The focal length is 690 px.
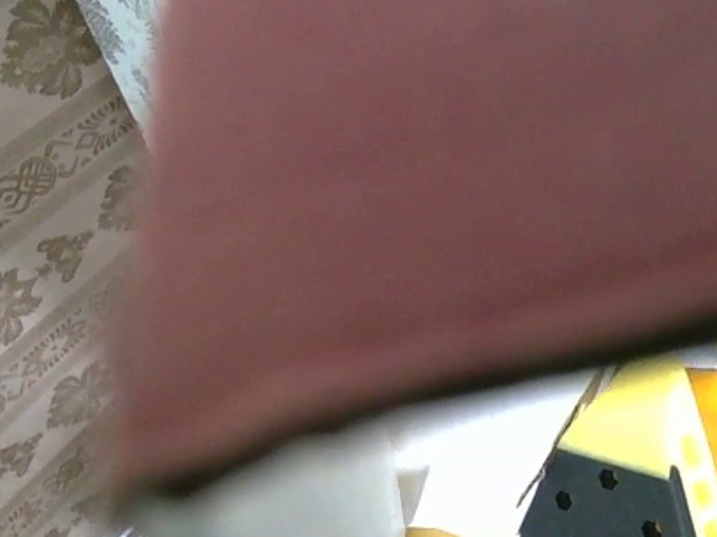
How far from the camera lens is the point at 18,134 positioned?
18.26 inches

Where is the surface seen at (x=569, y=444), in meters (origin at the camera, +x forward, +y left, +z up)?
(0.198, -0.063, -0.052)

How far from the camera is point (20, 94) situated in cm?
45.2

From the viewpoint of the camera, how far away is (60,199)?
513mm

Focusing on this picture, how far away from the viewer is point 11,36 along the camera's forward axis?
1.411 feet

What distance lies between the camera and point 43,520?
66.4 centimetres

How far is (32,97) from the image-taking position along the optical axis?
18.06 inches

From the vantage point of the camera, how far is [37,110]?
466 millimetres

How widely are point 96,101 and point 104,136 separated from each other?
0.029m

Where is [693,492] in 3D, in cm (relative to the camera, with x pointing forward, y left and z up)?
(17.7, -9.0, -6.0)

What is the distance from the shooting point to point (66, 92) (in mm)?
475

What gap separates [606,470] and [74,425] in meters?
0.565

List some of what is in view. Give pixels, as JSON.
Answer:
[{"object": "pink wall", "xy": [564, 115]}]
